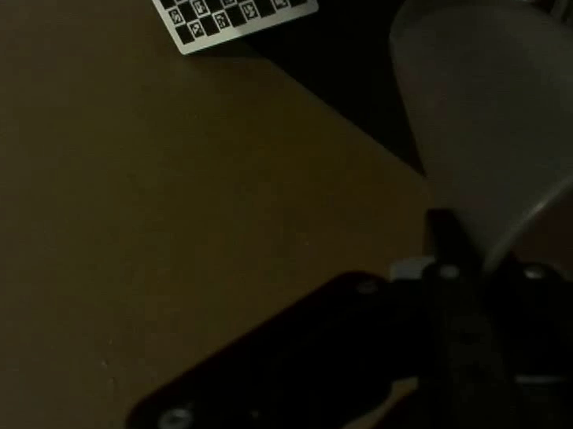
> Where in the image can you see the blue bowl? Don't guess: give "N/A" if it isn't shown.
N/A
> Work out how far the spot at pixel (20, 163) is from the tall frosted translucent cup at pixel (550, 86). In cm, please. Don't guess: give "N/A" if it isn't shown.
52.1
